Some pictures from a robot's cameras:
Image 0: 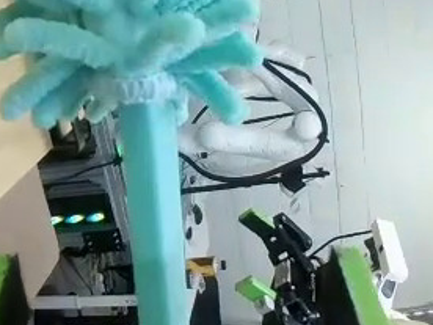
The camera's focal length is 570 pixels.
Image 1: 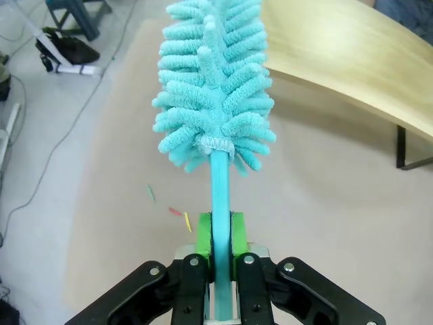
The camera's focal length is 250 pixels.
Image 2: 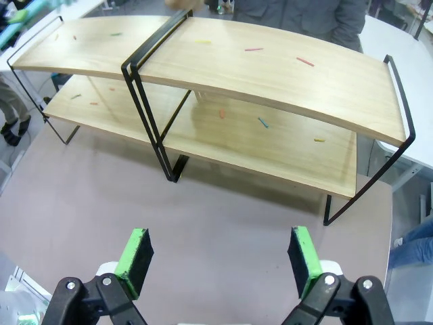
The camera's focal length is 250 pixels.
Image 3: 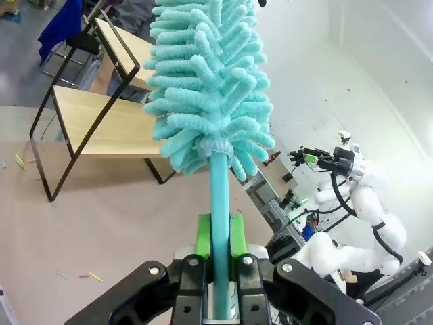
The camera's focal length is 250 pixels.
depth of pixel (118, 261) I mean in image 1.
Its depth is about 37 cm.
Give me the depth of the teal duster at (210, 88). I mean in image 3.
It's roughly 13 cm from the lens.
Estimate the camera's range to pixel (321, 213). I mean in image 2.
The camera is 57 cm from pixel (321, 213).
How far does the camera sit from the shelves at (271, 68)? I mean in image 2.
Looks like 33 cm.
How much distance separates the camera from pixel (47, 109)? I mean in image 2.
I'd say 56 cm.
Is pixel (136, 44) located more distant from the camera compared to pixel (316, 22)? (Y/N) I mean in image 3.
N
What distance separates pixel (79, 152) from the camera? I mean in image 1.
Estimated at 111 cm.
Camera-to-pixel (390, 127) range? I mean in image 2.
Approximately 28 cm.
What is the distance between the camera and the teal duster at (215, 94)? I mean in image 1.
Approximately 13 cm.
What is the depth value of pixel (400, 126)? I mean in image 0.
334 cm from the camera.
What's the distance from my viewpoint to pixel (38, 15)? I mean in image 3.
Its depth is about 204 cm.
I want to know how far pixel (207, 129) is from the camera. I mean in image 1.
Looks like 13 cm.
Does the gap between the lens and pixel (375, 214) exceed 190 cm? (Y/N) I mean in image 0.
Y
